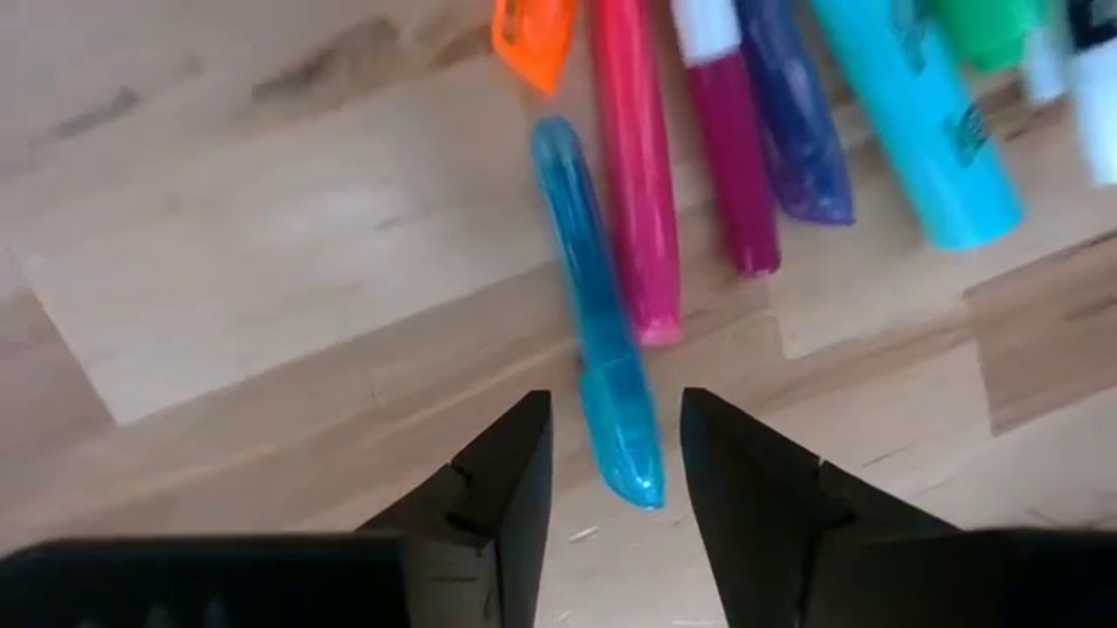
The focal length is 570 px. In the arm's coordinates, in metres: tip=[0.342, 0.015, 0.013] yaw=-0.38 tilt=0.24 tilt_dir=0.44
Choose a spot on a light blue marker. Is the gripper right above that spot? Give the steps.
Light blue marker: pixel (597, 309)
Going straight down, the gripper lands at: (604, 386)
Gap right in the image ≈ -0.002 m
Gap up in the image ≈ 0.018 m
Image right, in the arm's axes = (cos(yaw), sin(yaw)) = (cos(-0.38), sin(-0.38)) = (0.929, -0.371)
Image up, in the arm's axes = (-sin(yaw), cos(yaw)) = (0.371, 0.929)
Move = gap right × image right + gap up × image up = -0.002 × (0.929, -0.371) + 0.018 × (0.371, 0.929) = (0.005, 0.017) m
New position = tip + move = (0.342, 0.015) + (0.005, 0.017) = (0.347, 0.032) m
Length of the move = √(0.005² + 0.017²) = 0.018 m
Lined up (within 0.02 m)? 0.018 < 0.02, so yes
